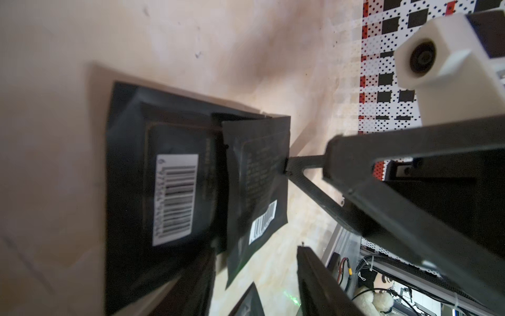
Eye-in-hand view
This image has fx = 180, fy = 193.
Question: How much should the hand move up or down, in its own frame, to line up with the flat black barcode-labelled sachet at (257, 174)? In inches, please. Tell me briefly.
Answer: Target offset 1.1 inches up.

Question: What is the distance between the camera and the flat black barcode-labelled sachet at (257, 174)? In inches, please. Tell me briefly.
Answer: 4.4 inches.

